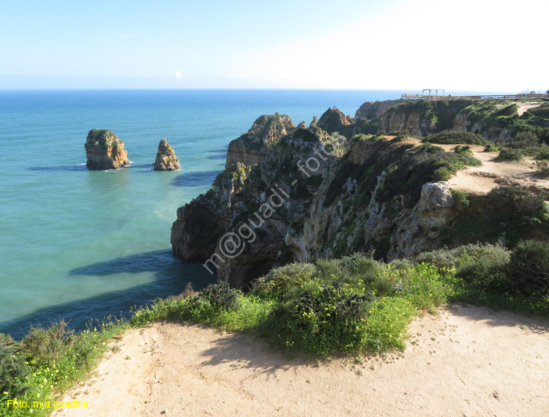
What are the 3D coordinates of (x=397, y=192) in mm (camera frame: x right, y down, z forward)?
(7132, -952, 20078)

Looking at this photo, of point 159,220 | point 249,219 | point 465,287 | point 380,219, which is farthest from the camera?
point 159,220

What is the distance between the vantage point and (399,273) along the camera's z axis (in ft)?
41.5

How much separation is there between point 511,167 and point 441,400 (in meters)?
17.5

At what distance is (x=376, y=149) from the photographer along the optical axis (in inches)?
1134

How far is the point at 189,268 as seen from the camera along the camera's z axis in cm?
4331

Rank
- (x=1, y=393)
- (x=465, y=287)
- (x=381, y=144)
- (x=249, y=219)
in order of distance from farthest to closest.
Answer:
(x=249, y=219)
(x=381, y=144)
(x=465, y=287)
(x=1, y=393)

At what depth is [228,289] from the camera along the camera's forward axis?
12.5 m

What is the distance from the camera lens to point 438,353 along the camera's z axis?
9047mm

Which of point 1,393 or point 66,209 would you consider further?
point 66,209

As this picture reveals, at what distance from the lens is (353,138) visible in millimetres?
30938

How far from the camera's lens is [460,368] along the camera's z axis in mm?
8492

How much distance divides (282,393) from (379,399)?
2.18 m

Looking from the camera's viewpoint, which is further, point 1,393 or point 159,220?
point 159,220

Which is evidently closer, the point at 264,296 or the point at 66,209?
the point at 264,296

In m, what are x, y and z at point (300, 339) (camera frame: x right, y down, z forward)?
(0.73, 3.67, 9.77)

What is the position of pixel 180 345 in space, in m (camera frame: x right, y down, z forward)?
(-2.88, 4.20, 10.62)

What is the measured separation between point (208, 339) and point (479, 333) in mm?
7904

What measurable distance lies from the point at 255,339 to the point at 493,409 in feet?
20.1

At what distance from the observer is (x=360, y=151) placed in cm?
2984

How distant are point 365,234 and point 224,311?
1151cm

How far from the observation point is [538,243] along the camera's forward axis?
428 inches

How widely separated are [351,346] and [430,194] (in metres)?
10.1
